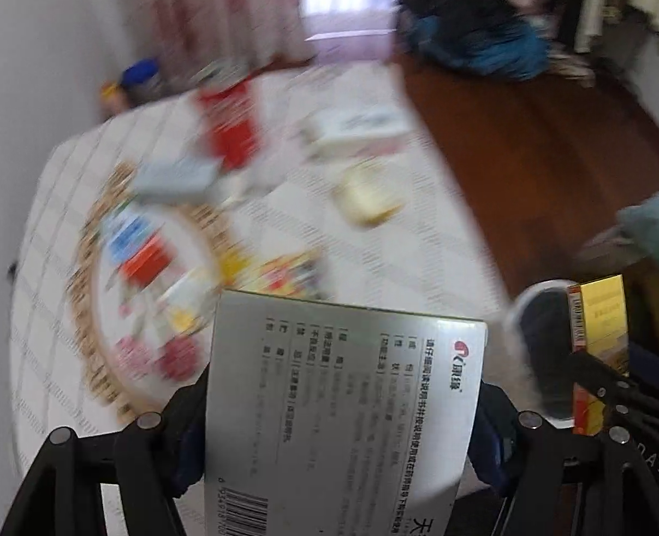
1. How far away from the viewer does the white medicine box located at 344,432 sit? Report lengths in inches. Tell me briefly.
Estimated at 3.0 inches.
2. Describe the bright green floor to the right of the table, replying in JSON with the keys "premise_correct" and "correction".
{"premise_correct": false, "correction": "The floor to the right of the table is reddish-brown, not bright green."}
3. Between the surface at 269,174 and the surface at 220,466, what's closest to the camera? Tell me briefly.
Should be the surface at 220,466.
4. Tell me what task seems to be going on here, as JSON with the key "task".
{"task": "picking up or moving an item with the gripper in a cluttered room with a table"}
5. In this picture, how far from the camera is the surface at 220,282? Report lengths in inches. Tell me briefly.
Maybe 11.6 inches.
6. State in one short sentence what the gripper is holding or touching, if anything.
The gripper is holding a white box printed with Chinese text and a barcode.
